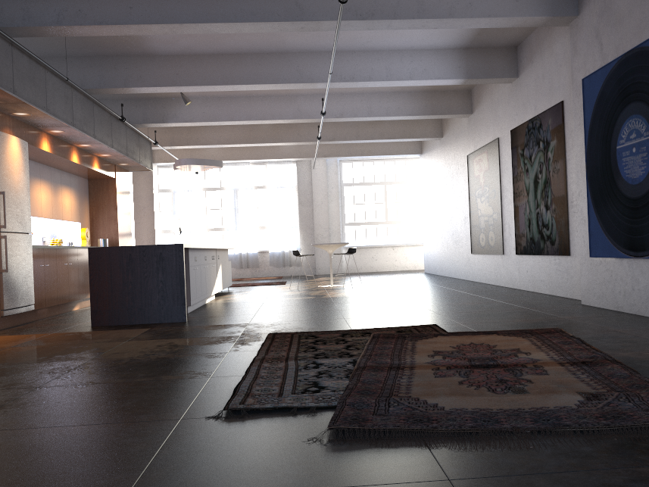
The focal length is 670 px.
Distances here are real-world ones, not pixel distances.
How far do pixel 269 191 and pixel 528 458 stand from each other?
1988 cm

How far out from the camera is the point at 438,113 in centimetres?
1371

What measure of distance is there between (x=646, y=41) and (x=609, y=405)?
15.2ft

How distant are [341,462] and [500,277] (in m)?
10.2

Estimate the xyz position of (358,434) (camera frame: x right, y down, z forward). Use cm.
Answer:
(15, 82, 286)

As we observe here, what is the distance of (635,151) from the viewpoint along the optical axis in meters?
6.68

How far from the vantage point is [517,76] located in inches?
426

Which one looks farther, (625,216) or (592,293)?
(592,293)

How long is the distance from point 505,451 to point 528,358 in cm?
195

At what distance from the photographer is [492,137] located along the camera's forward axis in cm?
1238

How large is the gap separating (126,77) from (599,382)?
9030 mm

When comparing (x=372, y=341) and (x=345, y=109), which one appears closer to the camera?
(x=372, y=341)

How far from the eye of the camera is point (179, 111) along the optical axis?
44.4ft

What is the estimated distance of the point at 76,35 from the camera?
26.4 feet

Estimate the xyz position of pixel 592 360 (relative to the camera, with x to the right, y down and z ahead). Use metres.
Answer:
(1.68, 0.74, 4.15)

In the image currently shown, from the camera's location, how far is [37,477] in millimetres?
2556

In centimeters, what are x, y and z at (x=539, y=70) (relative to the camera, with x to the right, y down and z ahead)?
(319, -258, 987)

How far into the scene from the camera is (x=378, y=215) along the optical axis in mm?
22455

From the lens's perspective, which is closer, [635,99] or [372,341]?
[372,341]

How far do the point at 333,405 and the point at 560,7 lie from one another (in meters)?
6.42

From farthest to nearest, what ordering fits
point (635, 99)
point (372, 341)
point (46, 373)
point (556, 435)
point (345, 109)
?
point (345, 109), point (635, 99), point (372, 341), point (46, 373), point (556, 435)

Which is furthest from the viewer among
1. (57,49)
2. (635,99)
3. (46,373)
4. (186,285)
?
(57,49)

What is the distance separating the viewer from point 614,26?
23.1 feet
